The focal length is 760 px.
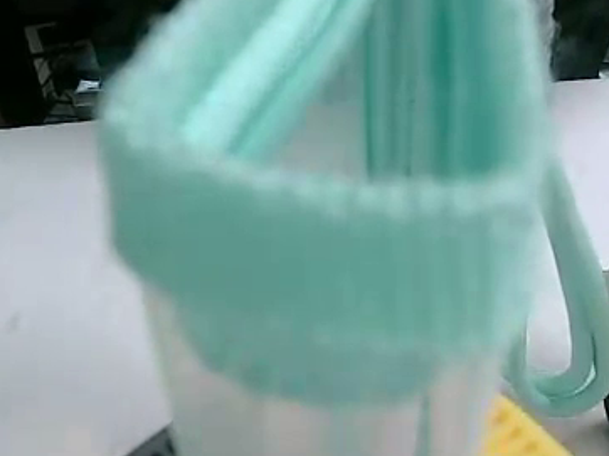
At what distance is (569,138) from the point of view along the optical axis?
43.5cm

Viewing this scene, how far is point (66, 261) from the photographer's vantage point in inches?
14.48

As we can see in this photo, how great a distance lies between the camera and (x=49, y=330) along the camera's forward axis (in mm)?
333

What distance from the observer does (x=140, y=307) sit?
342 mm

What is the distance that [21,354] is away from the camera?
0.32 meters

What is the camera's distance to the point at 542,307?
33.3 cm

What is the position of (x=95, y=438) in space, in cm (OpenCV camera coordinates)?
(-8.0, 8.0, 28.8)

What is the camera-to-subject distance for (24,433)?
0.957 feet

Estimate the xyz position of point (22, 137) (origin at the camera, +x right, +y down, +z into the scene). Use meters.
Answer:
(-0.167, -0.054, 0.455)

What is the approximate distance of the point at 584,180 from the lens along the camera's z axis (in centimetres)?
40.4

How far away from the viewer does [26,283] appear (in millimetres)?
357
